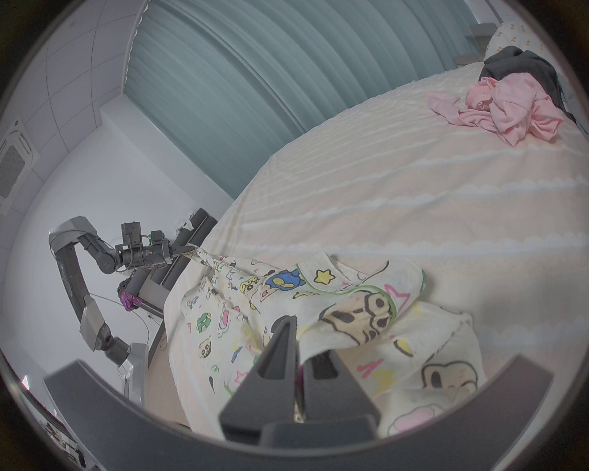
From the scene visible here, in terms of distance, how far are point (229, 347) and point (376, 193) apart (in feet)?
1.04

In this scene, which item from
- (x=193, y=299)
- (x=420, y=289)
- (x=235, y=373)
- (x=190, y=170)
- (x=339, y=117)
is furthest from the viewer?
(x=190, y=170)

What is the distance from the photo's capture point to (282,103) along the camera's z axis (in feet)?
3.54

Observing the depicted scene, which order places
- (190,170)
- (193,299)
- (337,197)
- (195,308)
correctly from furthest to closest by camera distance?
(190,170) → (193,299) → (195,308) → (337,197)

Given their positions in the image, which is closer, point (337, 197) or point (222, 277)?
point (337, 197)

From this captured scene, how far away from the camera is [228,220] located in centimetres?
74.5

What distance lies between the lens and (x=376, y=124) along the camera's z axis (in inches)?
15.51

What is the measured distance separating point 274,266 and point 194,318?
239 millimetres

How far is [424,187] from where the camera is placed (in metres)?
0.17

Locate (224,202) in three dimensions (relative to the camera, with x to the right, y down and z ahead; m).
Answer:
(-1.084, -0.521, 2.307)

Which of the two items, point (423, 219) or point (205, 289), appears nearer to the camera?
point (423, 219)

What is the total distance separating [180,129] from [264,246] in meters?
2.33

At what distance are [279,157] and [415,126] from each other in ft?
2.99

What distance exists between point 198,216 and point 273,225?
213.4 cm

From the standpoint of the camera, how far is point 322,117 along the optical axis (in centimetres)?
108.9

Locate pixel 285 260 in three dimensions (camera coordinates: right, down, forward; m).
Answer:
(-0.015, 0.041, 0.264)

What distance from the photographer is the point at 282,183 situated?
0.57 metres

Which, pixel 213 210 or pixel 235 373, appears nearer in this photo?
pixel 235 373

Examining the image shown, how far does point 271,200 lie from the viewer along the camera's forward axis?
0.52m

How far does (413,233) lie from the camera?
0.478 feet

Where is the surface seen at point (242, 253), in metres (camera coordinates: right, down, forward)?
(-0.135, 0.044, 0.399)

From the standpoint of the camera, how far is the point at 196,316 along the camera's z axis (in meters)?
0.30

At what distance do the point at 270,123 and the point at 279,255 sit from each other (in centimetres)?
145.9
